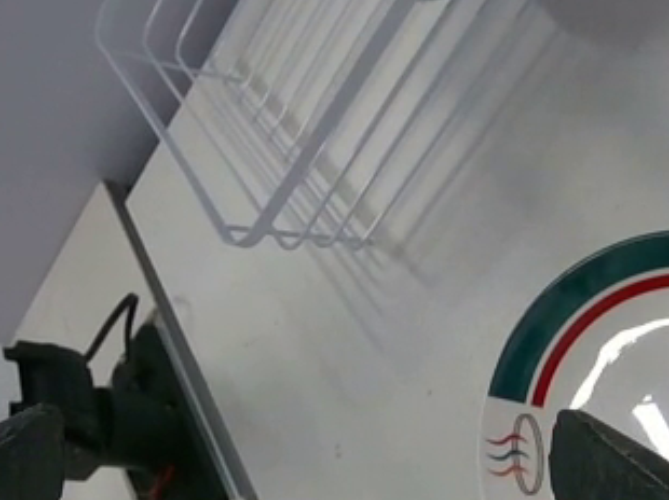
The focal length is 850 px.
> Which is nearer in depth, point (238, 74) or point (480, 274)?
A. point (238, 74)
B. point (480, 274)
B. point (480, 274)
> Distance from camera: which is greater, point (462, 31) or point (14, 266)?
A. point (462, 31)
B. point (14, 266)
B. point (14, 266)
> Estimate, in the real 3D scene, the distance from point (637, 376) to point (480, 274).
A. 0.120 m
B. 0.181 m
A. 0.120 m
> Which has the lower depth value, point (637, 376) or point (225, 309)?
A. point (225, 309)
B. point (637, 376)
B. point (637, 376)
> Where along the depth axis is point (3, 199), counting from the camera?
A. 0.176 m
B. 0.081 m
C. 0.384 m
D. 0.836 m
D. 0.836 m
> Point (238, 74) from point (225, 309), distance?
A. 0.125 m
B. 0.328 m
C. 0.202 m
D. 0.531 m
C. 0.202 m
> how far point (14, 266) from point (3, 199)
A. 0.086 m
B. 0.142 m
A. 0.086 m
